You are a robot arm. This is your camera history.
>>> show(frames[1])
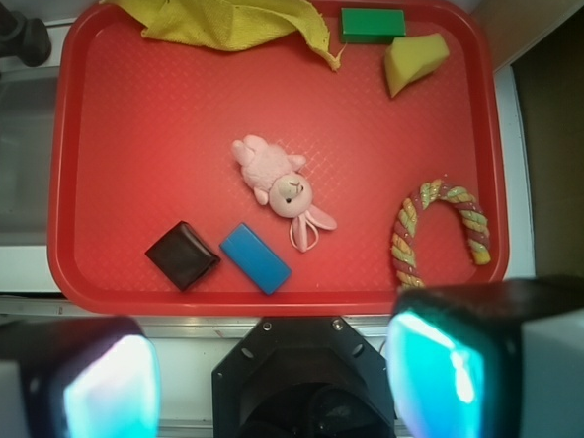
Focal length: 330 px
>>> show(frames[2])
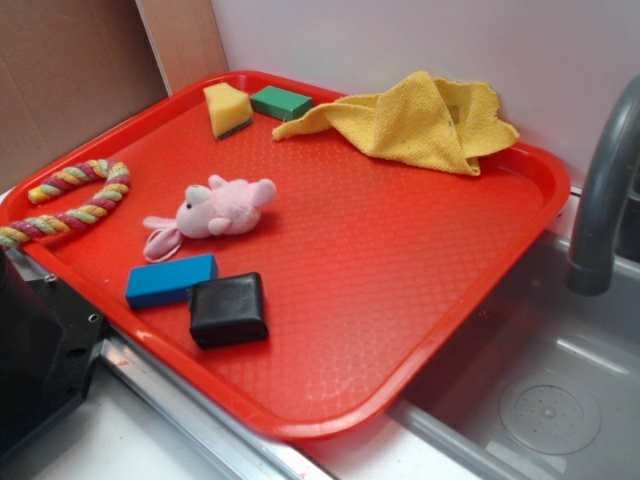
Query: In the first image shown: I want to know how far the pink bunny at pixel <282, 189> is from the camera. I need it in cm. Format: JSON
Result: {"value_cm": 26.6}
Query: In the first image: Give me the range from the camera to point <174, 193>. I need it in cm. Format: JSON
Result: {"value_cm": 29.0}
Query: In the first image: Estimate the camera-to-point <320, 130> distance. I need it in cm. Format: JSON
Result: {"value_cm": 30.6}
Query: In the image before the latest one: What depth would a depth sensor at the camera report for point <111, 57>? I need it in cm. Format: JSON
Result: {"value_cm": 29.7}
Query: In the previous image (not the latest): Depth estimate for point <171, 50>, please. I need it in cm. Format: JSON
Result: {"value_cm": 30.2}
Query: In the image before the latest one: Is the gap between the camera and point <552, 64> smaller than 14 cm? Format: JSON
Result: {"value": false}
